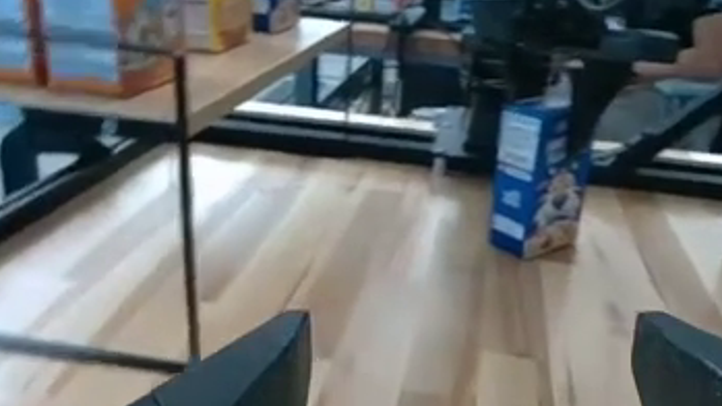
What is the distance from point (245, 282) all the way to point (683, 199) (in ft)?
1.563

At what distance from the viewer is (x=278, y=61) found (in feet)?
1.599

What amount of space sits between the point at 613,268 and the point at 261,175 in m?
0.355

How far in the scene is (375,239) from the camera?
1.858 feet

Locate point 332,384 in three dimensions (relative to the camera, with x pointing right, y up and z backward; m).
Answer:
(-0.016, -0.104, -0.383)

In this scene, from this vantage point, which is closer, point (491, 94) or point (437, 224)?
point (437, 224)

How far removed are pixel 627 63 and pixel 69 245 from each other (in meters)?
0.445

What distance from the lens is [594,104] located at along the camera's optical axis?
504mm

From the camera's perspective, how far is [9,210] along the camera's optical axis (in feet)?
1.787

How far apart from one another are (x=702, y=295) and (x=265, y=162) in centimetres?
45.1

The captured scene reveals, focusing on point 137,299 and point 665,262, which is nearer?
point 137,299

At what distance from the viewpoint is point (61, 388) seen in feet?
1.216

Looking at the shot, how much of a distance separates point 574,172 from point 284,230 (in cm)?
24.5

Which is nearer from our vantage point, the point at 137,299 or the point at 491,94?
the point at 137,299

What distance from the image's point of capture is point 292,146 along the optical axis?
2.529 feet

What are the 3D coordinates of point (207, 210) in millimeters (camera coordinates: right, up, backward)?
(-133, -7, -606)

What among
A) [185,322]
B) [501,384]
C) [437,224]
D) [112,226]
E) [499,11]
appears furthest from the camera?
[437,224]

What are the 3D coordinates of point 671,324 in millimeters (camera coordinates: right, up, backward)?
(46, -18, -94)

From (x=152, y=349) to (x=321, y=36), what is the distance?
31.5 centimetres

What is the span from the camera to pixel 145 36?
0.373 m

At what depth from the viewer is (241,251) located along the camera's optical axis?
0.535 meters

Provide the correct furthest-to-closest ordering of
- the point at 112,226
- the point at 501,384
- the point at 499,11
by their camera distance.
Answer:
the point at 112,226 → the point at 499,11 → the point at 501,384

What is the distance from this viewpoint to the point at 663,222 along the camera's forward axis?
0.630 meters
